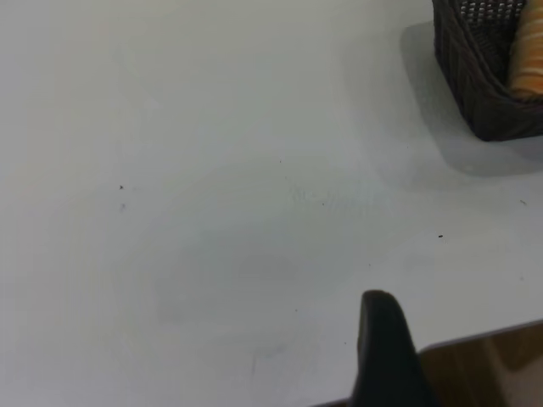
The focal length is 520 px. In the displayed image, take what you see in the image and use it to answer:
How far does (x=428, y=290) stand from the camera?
17.35 inches

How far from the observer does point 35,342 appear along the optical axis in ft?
1.412

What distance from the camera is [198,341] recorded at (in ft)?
1.400

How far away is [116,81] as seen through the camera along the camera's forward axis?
0.554 metres

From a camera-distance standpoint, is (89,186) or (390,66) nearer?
(89,186)

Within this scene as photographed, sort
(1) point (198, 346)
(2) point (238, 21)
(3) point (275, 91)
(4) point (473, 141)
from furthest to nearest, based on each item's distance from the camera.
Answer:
1. (2) point (238, 21)
2. (3) point (275, 91)
3. (4) point (473, 141)
4. (1) point (198, 346)

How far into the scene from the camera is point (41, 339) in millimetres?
432

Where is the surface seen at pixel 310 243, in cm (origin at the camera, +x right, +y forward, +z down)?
(2.9, 46.3, 3.1)

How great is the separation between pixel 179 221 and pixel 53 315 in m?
0.131

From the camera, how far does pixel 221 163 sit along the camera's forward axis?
505 millimetres

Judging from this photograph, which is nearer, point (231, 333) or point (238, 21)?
point (231, 333)

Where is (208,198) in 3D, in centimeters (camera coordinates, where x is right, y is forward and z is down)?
(-6.5, 48.7, -1.0)

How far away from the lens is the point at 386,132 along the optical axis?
1.691 ft

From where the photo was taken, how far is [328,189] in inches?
19.20

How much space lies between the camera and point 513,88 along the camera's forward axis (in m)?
0.478

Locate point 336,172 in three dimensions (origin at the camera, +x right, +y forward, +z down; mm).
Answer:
(57, 496, -36)

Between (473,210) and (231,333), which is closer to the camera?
(231,333)

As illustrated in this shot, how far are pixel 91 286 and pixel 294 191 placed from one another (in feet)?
0.653

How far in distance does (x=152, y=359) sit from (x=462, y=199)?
12.05 inches

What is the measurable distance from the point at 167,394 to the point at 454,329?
0.235m

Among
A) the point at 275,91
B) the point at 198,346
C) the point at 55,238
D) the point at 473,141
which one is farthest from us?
the point at 275,91

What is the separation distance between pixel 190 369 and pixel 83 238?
15.6cm
